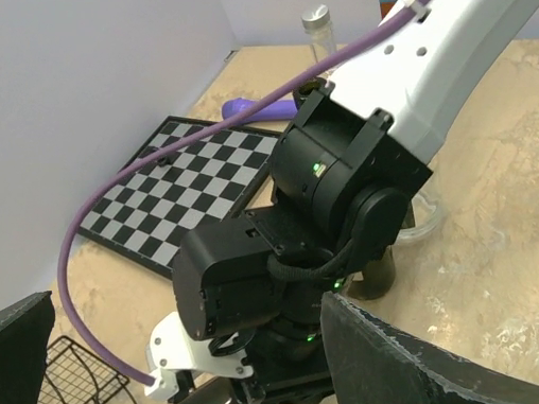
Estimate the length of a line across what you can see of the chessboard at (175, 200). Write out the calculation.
True span ≈ 32.1 cm
Endpoints: (119, 252), (253, 128)
Apparent span = √((253 - 119)² + (252 - 128)²) = 183 px
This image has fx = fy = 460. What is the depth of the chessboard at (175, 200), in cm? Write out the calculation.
Distance from the camera = focal length · true span / apparent span = 460 · 32.1 / 183 = 80.7 cm
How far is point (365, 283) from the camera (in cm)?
52.8
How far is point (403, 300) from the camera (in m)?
0.53
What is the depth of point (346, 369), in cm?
12.2
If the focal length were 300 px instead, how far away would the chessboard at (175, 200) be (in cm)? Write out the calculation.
Distance from the camera = focal length · true span / apparent span = 300 · 32.1 / 183 = 52.6 cm
